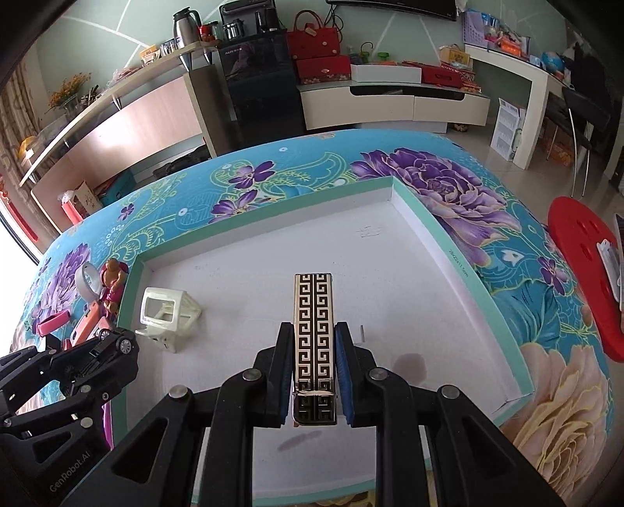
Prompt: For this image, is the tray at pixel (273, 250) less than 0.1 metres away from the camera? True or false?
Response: False.

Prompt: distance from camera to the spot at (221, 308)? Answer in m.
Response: About 0.193 metres.

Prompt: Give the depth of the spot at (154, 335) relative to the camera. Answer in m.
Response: About 0.159 metres.

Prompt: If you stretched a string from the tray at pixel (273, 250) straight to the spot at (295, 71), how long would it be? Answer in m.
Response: About 1.319 metres.

